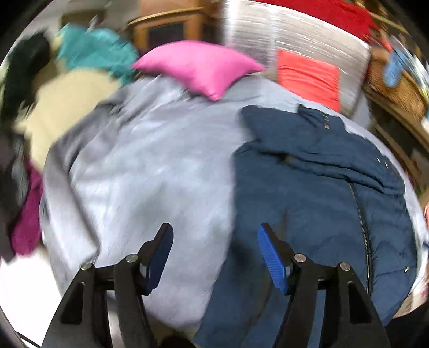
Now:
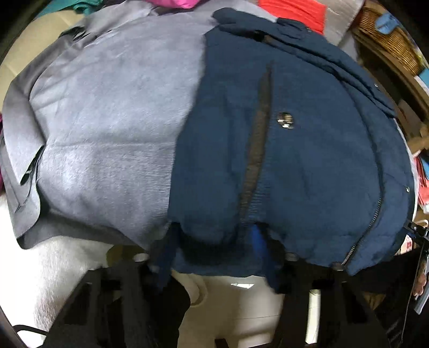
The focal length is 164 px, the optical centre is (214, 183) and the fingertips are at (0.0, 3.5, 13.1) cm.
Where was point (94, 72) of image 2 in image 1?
[137, 185]
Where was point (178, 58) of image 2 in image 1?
[213, 192]
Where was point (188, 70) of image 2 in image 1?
[222, 210]
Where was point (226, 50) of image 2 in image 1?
[253, 188]
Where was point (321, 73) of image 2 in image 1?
[333, 189]
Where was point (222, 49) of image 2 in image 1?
[250, 184]
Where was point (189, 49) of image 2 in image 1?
[221, 178]
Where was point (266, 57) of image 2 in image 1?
[284, 194]
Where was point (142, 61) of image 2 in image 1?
[180, 189]
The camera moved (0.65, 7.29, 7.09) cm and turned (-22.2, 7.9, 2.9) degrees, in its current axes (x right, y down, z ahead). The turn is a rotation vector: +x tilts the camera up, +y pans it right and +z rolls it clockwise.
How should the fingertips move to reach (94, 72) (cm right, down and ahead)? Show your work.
Same point in image 1: (137, 185)
Lens distortion: too large to triangulate
Depth by eye: about 13.8 cm
Right of the camera: about -16.3 cm
Down from the camera: about -15.1 cm
From the fingertips = (right, down, depth) - fingertips = (-16.3, -15.1, 13.8) - (0.0, 3.5, 13.1) = (-16.3, -18.6, 0.7) cm
If I closed now, would that point be between the fingertips? no
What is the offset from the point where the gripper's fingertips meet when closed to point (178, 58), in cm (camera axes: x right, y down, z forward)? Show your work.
Same point in image 1: (213, 192)
Lens distortion: too large to triangulate
Depth by eye: about 14.9 cm
Right of the camera: about -4.2 cm
Down from the camera: about -14.7 cm
From the fingertips = (right, down, depth) - fingertips = (-4.2, -14.7, 14.9) - (0.0, 3.5, 13.1) = (-4.2, -18.2, 1.8) cm
If I closed now, would that point be between the fingertips? no
